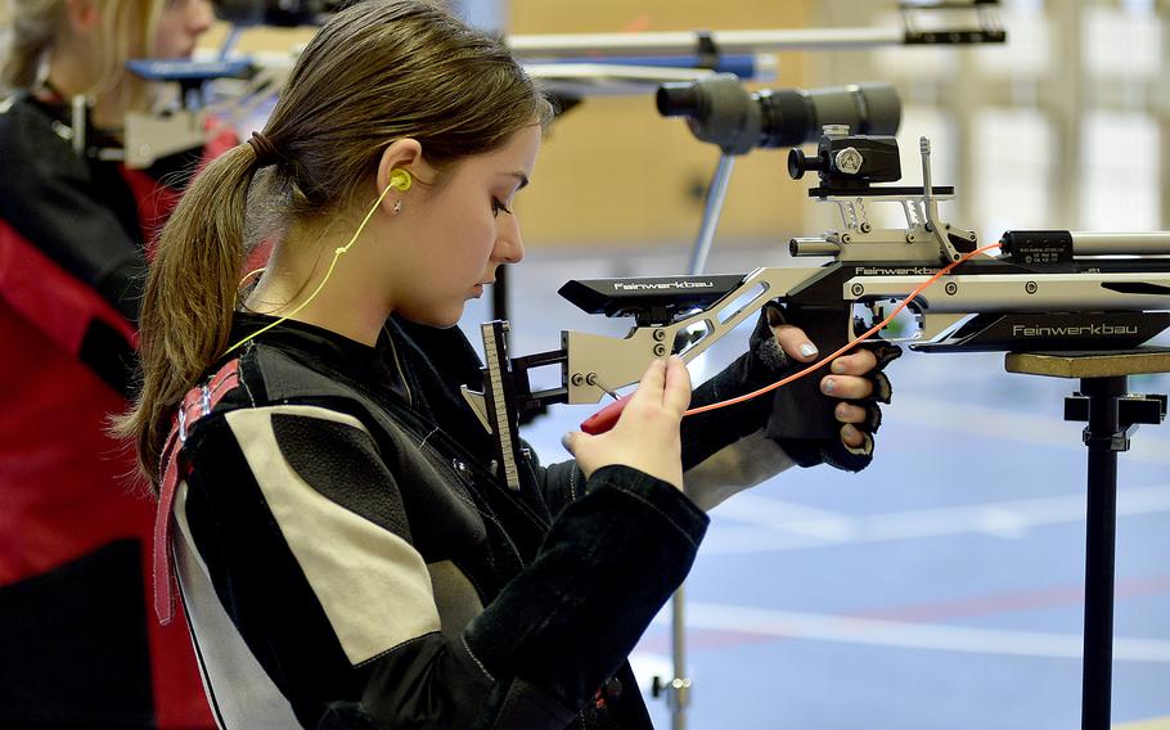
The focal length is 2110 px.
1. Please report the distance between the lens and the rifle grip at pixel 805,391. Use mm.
1604 millimeters.
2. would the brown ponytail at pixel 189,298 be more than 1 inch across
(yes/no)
yes
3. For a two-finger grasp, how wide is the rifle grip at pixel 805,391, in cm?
Around 5 centimeters across.
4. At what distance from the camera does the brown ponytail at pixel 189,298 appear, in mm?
The depth is 1430 millimeters.
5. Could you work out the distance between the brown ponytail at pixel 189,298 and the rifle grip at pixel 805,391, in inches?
Around 19 inches.
